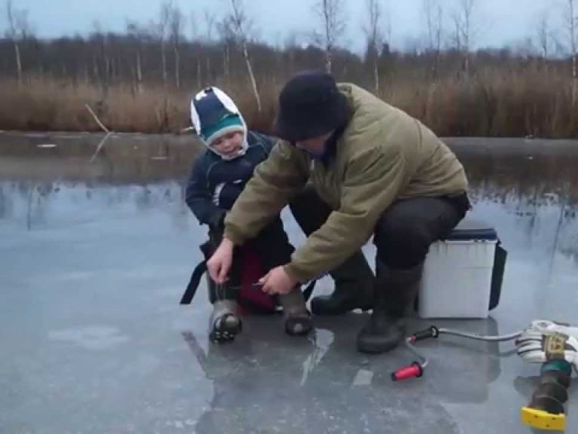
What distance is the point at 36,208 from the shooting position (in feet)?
19.3

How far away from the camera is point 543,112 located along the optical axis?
38.8ft

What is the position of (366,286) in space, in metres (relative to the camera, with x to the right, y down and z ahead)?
(0.33, 0.29, 3.11)

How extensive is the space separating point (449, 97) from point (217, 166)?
31.8ft

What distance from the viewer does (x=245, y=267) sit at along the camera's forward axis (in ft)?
10.4

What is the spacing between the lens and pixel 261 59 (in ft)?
111

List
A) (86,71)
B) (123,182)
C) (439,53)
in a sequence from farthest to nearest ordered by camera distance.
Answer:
(86,71) > (439,53) > (123,182)

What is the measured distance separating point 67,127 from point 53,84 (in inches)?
60.9

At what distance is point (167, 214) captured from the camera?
18.4 ft

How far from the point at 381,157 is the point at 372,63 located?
18522mm

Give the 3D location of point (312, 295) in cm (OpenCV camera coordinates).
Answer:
(11, 36, 345)

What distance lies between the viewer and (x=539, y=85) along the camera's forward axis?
11.9 meters

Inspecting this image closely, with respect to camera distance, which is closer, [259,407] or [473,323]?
[259,407]

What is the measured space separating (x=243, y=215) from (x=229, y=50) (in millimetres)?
26183

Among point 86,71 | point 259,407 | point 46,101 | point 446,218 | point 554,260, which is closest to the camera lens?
point 259,407

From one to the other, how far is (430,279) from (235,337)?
0.82m

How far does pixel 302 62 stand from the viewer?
33.8 m

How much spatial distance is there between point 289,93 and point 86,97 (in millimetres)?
13116

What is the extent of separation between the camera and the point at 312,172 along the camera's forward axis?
287cm

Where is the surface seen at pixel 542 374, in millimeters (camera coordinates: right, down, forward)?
(827, 513, 2413)

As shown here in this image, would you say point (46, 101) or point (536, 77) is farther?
point (46, 101)

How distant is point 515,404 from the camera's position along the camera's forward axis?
7.63 ft

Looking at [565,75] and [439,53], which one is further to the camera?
[439,53]
